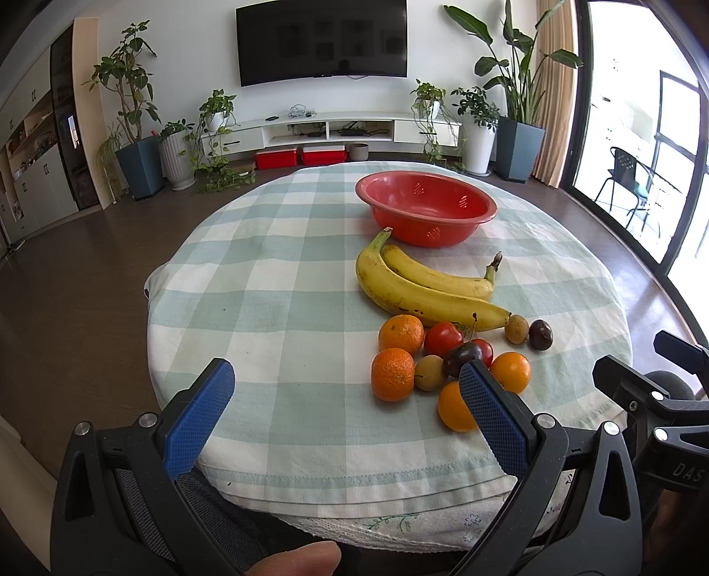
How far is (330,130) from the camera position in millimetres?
1992

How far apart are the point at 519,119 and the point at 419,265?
2.29 m

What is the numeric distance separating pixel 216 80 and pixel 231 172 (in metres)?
0.89

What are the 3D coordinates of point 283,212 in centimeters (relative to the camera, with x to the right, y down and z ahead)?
(-10.1, -11.5, 42.6)

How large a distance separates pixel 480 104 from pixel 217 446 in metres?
2.41

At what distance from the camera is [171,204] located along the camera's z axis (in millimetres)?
1764

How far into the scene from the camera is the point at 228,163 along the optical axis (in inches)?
81.42

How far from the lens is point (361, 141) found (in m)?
2.06

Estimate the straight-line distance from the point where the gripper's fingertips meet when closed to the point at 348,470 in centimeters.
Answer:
9.0

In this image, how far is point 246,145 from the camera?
1.82 metres

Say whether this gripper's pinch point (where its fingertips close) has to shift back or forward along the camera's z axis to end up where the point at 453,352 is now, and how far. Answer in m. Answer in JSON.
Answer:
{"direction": "forward", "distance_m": 0.048}

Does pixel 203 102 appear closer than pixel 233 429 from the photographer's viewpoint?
No

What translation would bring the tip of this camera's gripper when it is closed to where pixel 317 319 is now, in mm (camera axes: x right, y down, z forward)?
(-27, -1, 129)

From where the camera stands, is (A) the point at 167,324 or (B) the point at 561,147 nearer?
(A) the point at 167,324

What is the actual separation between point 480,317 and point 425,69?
7.764ft

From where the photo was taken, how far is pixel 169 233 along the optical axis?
1.44 m

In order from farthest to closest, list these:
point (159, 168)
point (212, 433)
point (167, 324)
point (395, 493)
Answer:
1. point (159, 168)
2. point (167, 324)
3. point (212, 433)
4. point (395, 493)

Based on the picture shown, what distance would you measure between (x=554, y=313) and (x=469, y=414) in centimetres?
19.7

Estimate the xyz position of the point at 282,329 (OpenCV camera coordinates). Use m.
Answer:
(-0.059, 0.043, 0.249)

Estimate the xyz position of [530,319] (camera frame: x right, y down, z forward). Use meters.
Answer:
(0.202, 0.039, 0.249)

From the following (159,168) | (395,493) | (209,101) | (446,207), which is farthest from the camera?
(159,168)

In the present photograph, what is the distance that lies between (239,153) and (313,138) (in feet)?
2.17

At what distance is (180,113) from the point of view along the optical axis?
173.9cm

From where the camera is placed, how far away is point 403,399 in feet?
0.64

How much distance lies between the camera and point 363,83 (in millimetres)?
1800

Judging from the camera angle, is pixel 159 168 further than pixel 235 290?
Yes

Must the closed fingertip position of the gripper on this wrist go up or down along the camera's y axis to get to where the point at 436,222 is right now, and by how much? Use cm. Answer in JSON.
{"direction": "up", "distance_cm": 10.2}
